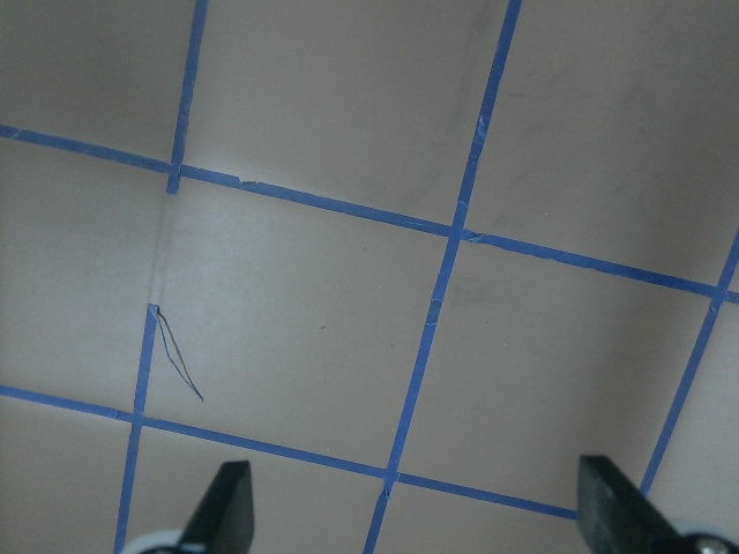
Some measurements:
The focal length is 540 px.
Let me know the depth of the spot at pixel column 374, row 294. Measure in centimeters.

47.7

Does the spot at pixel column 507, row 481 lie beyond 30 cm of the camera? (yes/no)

yes

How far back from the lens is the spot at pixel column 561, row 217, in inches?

18.0

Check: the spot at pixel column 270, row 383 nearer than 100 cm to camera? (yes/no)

yes

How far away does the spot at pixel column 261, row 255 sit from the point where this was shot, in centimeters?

47.2

